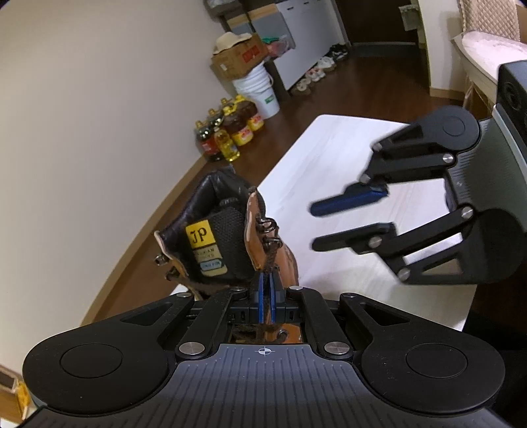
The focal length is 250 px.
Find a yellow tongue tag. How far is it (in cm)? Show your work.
Position in the image: (207, 254)
Endpoints: (195, 223), (216, 275)
Apparent span = √((216 − 195)² + (275 − 223)²) = 56 px
Actual span ≈ 4.1 cm
Depth = focal length × actual span / apparent span = 250 × 4.1 / 56 = 18.3 cm
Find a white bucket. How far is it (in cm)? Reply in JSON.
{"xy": [255, 87], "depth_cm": 196.5}
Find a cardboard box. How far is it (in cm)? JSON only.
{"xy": [233, 63], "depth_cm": 174.9}
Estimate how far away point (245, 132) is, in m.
1.933
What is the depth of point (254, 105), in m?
1.961
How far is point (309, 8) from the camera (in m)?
2.093
